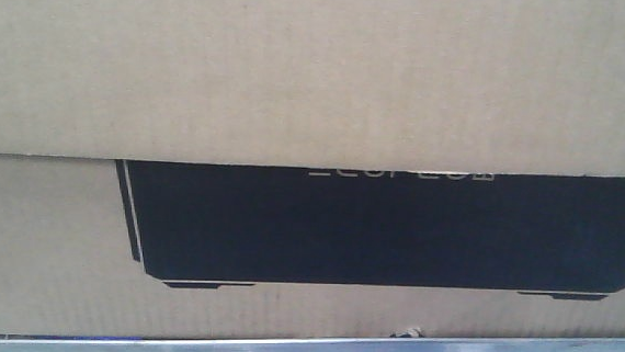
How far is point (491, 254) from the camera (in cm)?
26.7
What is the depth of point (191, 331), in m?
0.293
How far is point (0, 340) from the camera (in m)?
0.295
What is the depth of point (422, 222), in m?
0.255
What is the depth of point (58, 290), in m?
0.276
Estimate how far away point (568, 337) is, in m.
0.290
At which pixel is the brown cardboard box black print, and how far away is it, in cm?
(189, 167), 24.0 cm
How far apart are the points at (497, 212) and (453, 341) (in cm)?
8.2
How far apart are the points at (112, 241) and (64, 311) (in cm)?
5.8
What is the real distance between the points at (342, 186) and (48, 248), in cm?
14.6
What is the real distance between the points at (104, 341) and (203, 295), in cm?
6.5
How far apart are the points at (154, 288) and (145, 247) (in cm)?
2.7
